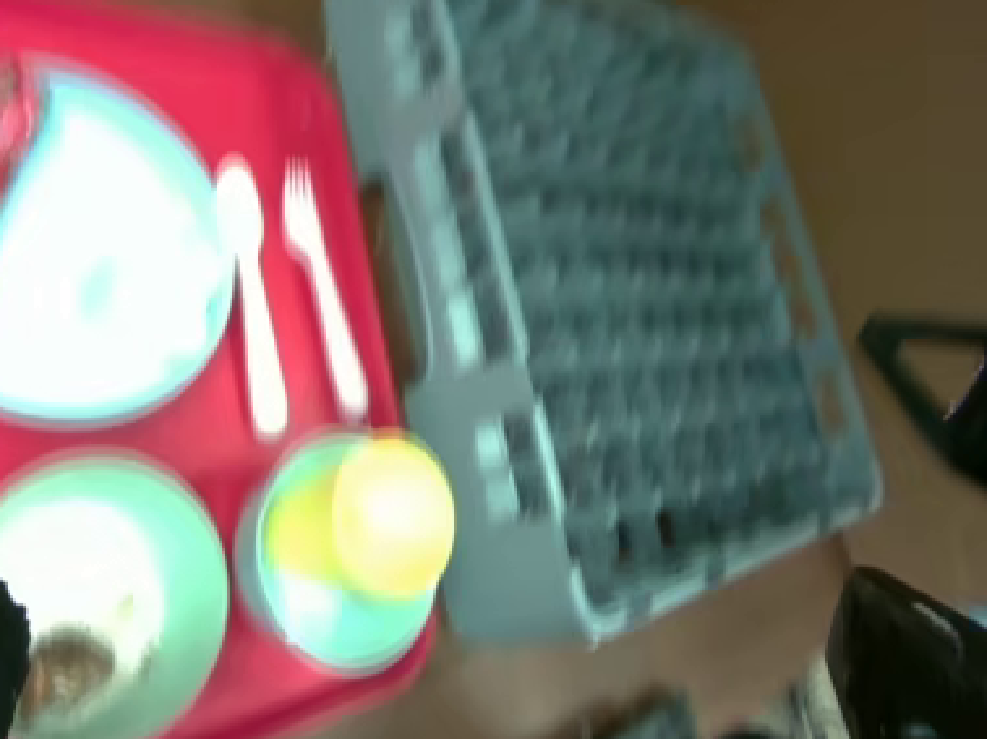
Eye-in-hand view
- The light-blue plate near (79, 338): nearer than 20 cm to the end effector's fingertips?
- No
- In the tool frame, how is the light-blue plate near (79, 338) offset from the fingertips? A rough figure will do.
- It's 17 cm left, 13 cm down and 30 cm forward in the gripper's frame.
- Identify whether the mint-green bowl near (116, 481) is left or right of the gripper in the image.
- Hmm, left.
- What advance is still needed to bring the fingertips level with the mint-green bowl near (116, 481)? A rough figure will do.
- Looks like 24 cm.
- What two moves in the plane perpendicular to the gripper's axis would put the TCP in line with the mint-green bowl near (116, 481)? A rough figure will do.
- The alignment correction needed for the mint-green bowl near (116, 481) in the end effector's frame is 14 cm left and 17 cm down.
